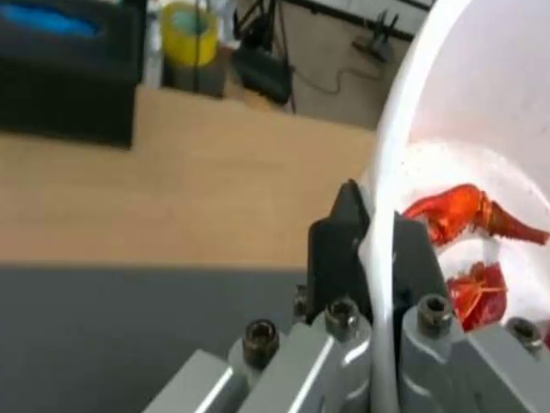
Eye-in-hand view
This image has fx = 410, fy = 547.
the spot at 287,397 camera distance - 0.07 metres.
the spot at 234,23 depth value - 2.24 metres.
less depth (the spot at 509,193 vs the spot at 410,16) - The spot at 509,193.
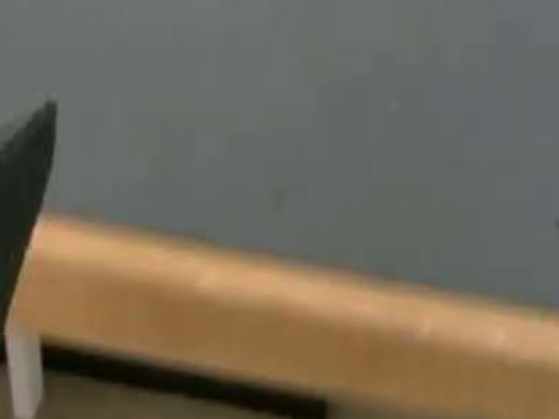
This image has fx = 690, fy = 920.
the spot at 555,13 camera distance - 0.35 metres.
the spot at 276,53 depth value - 0.28 metres.
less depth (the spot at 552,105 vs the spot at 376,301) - The spot at 376,301.
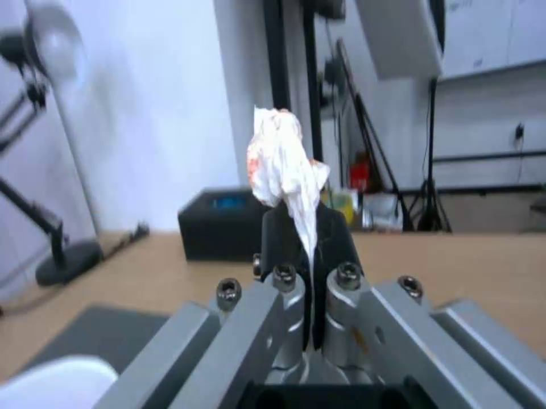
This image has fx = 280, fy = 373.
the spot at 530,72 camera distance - 2.16 metres.
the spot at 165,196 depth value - 0.77 metres.
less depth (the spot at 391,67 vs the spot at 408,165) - The spot at 391,67.
